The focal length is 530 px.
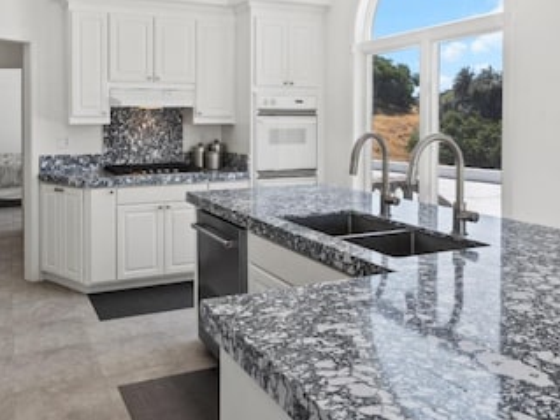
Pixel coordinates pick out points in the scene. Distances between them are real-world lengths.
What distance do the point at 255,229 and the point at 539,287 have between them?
108 centimetres

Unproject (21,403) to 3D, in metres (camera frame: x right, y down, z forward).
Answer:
(-1.19, 0.88, 2.41)

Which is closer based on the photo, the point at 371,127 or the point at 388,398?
the point at 388,398

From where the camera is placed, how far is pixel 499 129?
350 centimetres

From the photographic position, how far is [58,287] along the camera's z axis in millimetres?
4094

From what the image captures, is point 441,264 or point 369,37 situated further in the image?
point 369,37

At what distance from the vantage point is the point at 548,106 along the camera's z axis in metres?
3.09

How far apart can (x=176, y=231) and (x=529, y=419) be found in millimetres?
3630

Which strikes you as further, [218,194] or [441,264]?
[218,194]

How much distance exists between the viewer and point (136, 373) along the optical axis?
2754mm

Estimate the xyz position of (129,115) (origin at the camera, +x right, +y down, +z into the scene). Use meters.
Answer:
(-1.35, -0.84, 4.54)

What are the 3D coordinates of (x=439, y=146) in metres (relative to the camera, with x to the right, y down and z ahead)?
(1.11, -0.47, 3.94)

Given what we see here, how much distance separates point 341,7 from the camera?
14.8ft

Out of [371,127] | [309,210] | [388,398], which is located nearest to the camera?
[388,398]

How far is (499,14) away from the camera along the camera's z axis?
3341 millimetres

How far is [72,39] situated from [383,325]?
146 inches

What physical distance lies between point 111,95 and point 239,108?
1.13 m

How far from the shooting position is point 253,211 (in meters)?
2.23

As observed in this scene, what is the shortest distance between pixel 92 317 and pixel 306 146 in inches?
90.8

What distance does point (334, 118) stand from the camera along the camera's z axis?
15.5 ft

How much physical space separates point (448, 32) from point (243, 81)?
1.68 metres

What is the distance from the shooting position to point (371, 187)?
472cm

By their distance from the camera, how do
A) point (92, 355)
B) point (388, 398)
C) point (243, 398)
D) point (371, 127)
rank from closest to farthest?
point (388, 398)
point (243, 398)
point (92, 355)
point (371, 127)
